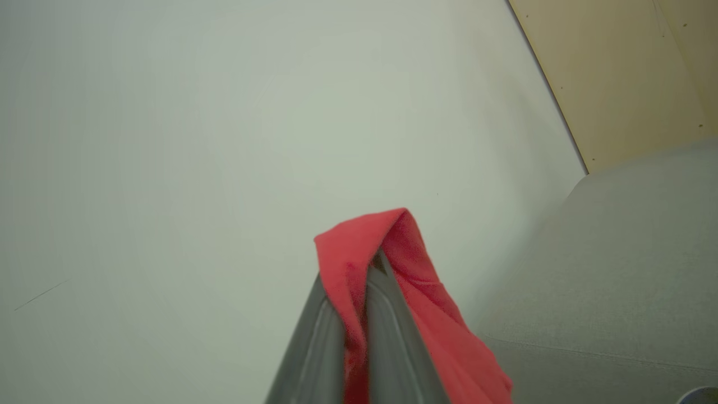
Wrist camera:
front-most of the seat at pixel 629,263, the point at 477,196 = the seat at pixel 629,263
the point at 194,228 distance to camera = 23.2 inches
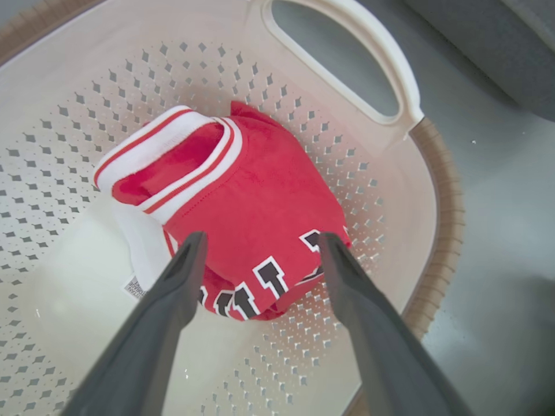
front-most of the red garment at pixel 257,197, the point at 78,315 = the red garment at pixel 257,197
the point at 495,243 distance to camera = 14.0 inches
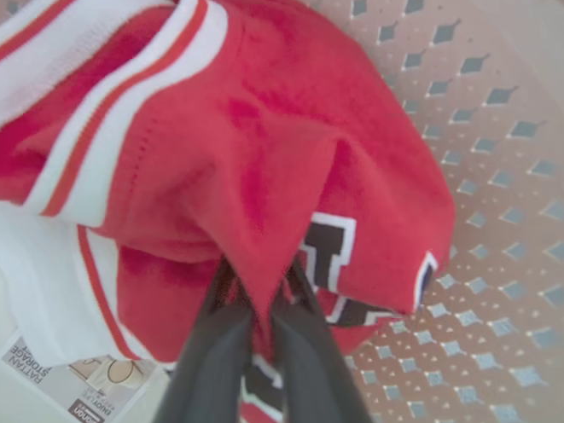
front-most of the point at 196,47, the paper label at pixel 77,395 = the point at 196,47
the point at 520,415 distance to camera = 4.8 inches
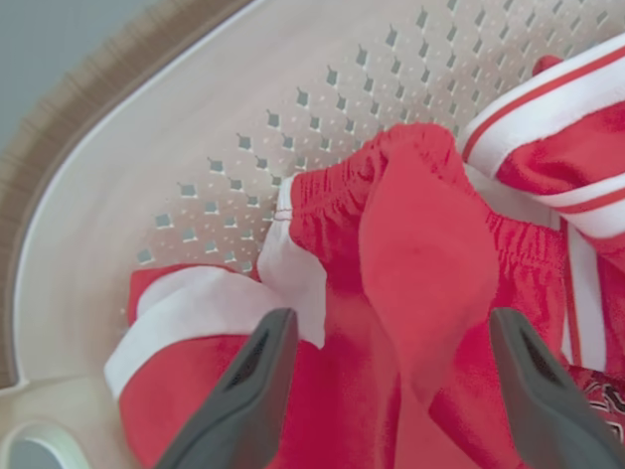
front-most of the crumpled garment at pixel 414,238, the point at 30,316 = the crumpled garment at pixel 414,238
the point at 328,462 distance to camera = 5.1 inches
